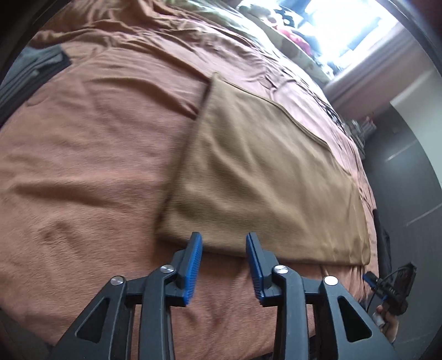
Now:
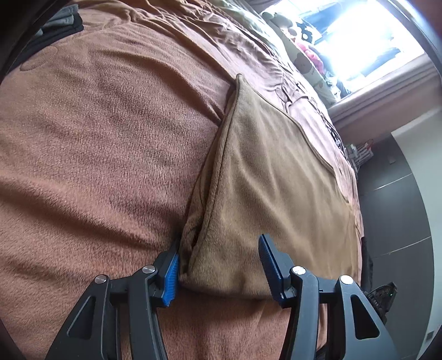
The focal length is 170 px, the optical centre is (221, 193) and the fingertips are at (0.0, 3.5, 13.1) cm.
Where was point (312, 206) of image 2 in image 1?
[300, 178]
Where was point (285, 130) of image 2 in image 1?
[265, 113]
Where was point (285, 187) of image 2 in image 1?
[265, 162]
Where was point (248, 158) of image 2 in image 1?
[221, 141]
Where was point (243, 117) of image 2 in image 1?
[215, 109]
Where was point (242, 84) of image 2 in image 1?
[215, 81]
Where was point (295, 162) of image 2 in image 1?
[277, 140]
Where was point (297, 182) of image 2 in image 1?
[279, 158]
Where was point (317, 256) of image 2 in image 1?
[311, 224]
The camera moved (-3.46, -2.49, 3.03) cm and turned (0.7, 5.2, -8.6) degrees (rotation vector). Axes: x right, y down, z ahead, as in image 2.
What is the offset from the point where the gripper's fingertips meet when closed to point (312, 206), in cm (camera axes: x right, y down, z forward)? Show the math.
In image 1: (300, 178)
Lens distortion: too large to triangulate
Depth: about 22.5 cm
Right of the camera: about 13.4 cm
Down from the camera: about 2.0 cm
Offset = (right, down, depth) - fingertips = (13.4, 2.0, 22.5) - (0.0, 3.5, 13.1) = (13.4, -1.5, 9.4) cm
Between the fingers? no
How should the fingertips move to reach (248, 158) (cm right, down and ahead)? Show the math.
In image 1: (221, 141)
Lens distortion: small
Without the rotation = (221, 141) rotated by (-0.7, -5.2, 8.6) degrees = (213, 143)
Parallax in x = 213 - 248 = -35 px
Pixels from centre = 213 - 221 = -8 px
Depth = (focal length * move right - pixels from centre * move ahead) / parallax = (170 * (-3.46) - (-8) * 3.03) / (-35) = (-588.2 - (-24.24)) / (-35) = -563.96 / (-35) = 16.1 cm
Right of the camera = (x - centre x) * depth / focal length = (248 - 221) * 16.1 / 170 = 2.6 cm
Down from the camera = (y - centre y) * depth / focal length = (158 - 193) * 16.1 / 170 = -3.3 cm
Offset = (right, down, depth) - fingertips = (2.6, -3.3, 16.1) - (0.0, 3.5, 13.1) = (2.6, -6.8, 3.0) cm
Between the fingers? no
